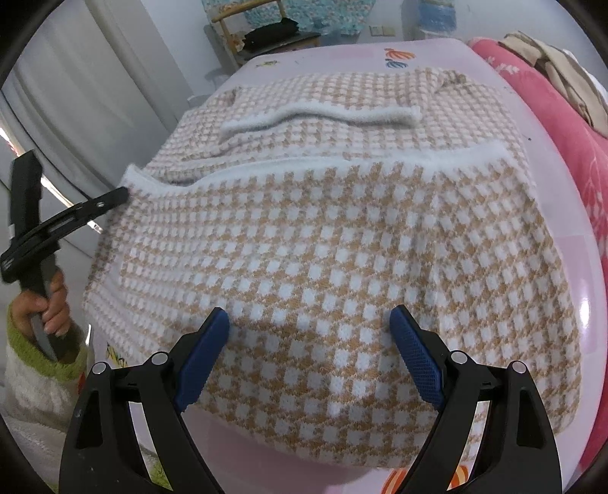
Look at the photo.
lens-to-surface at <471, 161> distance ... 4 inches.
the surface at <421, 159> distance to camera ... 4 inches.
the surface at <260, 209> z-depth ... 6 inches.
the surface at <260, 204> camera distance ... 6 inches.
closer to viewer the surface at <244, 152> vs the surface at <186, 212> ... The surface at <186, 212>.
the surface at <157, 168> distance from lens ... 9 inches.
